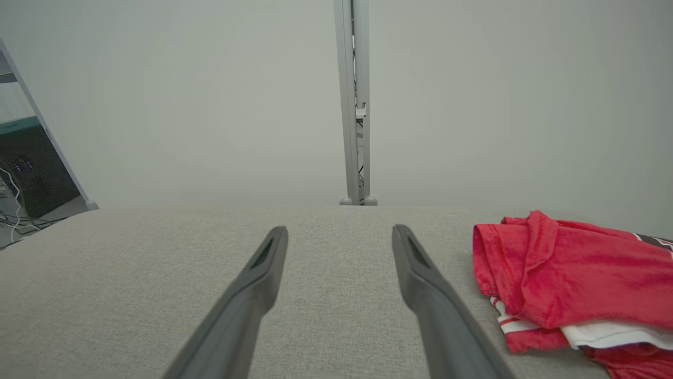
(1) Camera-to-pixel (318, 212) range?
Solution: 17.8 inches
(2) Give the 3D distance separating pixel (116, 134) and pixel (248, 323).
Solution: 39.5 inches
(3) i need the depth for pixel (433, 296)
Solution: 2.9 inches
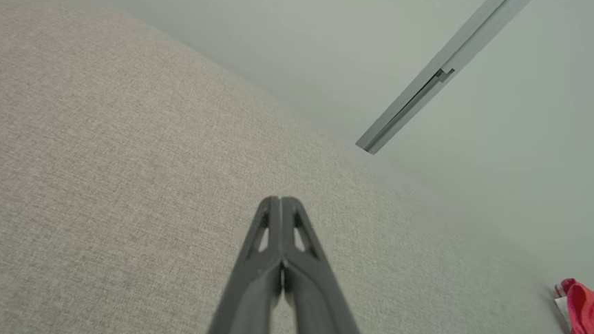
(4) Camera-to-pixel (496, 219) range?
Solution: 38.2 inches
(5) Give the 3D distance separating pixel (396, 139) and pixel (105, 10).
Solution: 26.2 inches
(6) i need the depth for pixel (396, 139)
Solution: 33.3 inches
